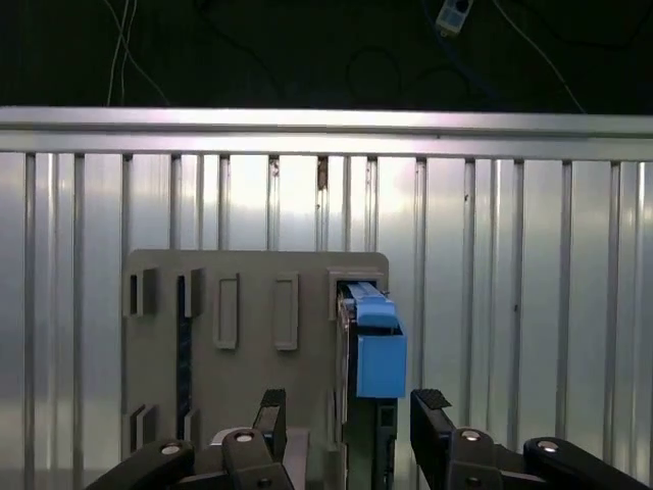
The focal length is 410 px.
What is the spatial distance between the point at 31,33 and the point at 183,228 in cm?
128.6

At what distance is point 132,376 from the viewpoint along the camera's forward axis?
12.79 inches

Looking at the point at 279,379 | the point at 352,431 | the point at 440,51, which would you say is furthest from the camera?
the point at 440,51

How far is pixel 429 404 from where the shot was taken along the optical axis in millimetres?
135

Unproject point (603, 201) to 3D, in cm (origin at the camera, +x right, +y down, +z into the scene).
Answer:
(22.8, -3.9, 32.6)

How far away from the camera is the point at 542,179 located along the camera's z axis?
0.327 m

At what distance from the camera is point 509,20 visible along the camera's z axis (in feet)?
3.748

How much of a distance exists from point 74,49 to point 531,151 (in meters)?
1.335

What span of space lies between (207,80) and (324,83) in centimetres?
33.9

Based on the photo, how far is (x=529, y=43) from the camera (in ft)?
3.752

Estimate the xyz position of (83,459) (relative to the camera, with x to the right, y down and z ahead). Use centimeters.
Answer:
(-20.1, 17.5, 33.4)

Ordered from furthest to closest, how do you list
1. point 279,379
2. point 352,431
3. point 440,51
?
point 440,51, point 279,379, point 352,431

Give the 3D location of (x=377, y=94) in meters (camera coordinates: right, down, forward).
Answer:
(0.151, -0.441, 1.150)

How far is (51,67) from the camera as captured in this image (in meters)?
1.175

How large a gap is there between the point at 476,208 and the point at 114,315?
30.8 cm

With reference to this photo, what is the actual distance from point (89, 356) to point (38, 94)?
1193 mm

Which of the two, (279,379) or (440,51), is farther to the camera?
(440,51)

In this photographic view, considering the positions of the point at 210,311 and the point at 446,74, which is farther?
the point at 446,74

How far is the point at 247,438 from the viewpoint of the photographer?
111 mm

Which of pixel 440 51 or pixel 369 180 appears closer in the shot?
pixel 369 180

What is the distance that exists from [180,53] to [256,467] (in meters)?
1.298

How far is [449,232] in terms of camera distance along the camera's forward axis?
0.328m

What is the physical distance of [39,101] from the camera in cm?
117.4
